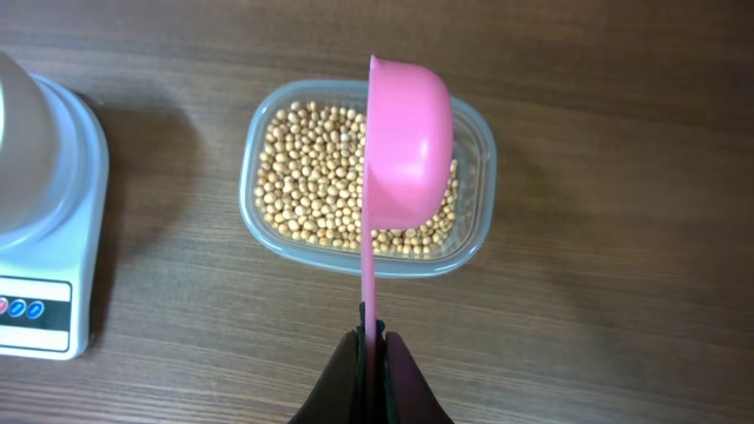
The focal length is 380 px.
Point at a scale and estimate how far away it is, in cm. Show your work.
Location: (48, 249)
Edges: (36, 356), (67, 90)
Size in pixels = √((67 - 36)² + (356 - 90)²) = 268 px
Real size ≈ 20.9 cm
Depth = focal length × real size / size in pixels = 380 × 20.9 / 268 = 29.6 cm
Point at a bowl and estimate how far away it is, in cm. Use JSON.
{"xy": [338, 93], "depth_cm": 25.0}
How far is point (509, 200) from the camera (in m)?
0.310
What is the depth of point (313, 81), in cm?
24.7
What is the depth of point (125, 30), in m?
0.331
